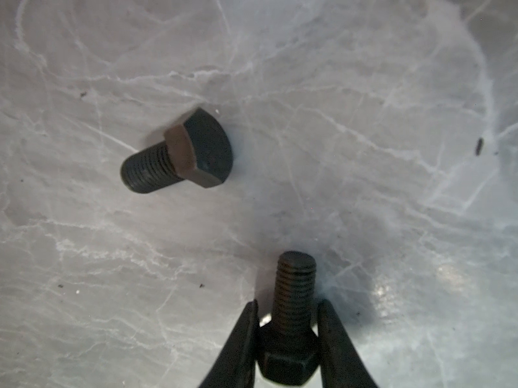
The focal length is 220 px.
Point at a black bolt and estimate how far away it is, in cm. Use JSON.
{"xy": [193, 156], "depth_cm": 7.0}
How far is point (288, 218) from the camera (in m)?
0.093
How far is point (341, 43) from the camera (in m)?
0.081
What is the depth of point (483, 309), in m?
0.088
